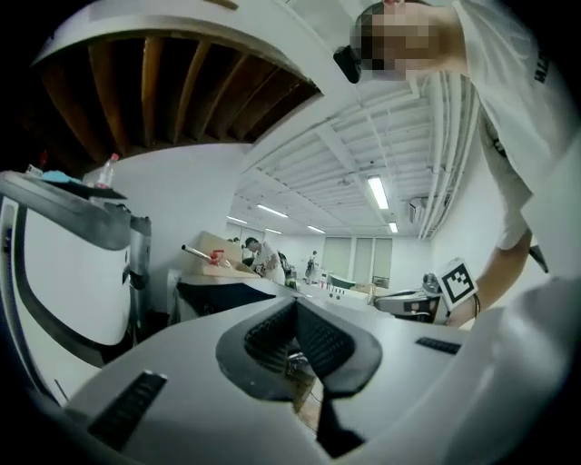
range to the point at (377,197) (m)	2.19
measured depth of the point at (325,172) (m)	2.37
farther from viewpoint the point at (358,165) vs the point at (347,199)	point at (347,199)
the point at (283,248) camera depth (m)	6.03
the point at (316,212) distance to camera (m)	4.25
